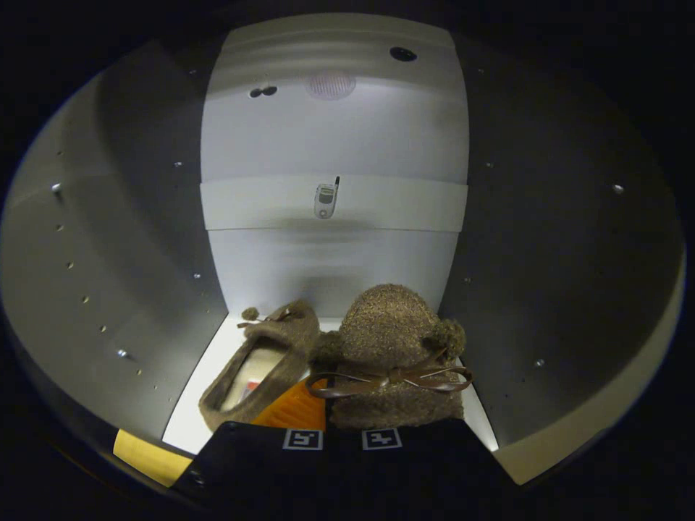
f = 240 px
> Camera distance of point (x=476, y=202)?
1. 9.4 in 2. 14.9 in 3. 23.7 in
1
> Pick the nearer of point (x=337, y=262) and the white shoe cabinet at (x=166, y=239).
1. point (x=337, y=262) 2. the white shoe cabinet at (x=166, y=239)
2
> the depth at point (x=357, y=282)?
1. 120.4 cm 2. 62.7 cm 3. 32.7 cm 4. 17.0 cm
3
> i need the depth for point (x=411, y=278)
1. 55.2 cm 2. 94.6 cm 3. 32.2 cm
3
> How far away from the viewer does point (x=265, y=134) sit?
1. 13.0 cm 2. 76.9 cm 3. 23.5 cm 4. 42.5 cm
3
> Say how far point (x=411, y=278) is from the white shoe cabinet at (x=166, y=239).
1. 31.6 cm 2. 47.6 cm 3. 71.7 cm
1
